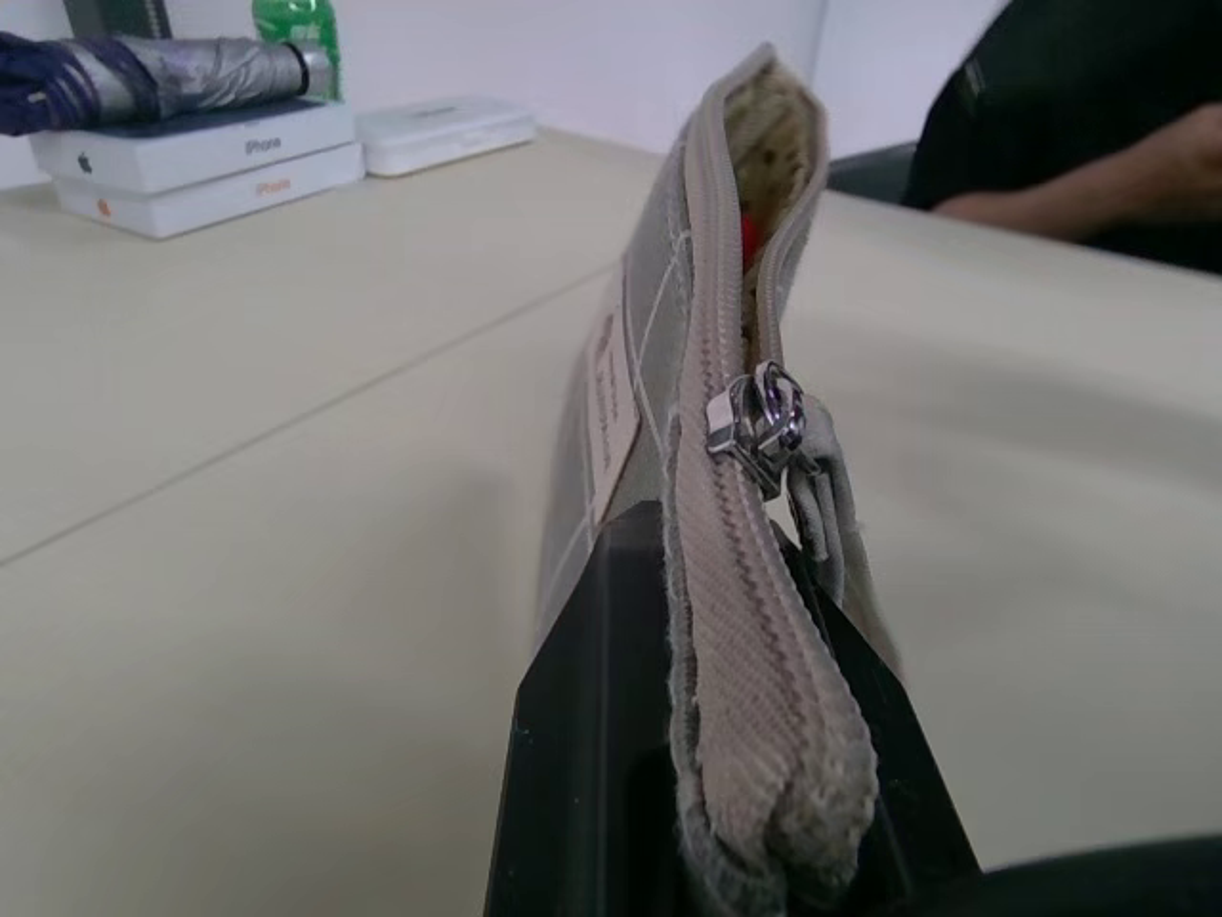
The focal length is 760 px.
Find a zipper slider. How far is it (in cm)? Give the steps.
Pixel: (757, 419)
Edges: (724, 391), (797, 453)
Size in pixels = √((797 - 724)² + (453 - 391)²) = 96 px
Physical size ≈ 1.0 cm
Distance = focal length × physical size / size in pixels = 760 × 1.0 / 96 = 7.9 cm
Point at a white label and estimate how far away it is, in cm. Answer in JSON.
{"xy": [613, 447], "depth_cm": 12.3}
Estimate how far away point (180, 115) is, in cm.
46.8
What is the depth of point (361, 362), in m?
0.33
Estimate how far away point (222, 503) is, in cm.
24.8
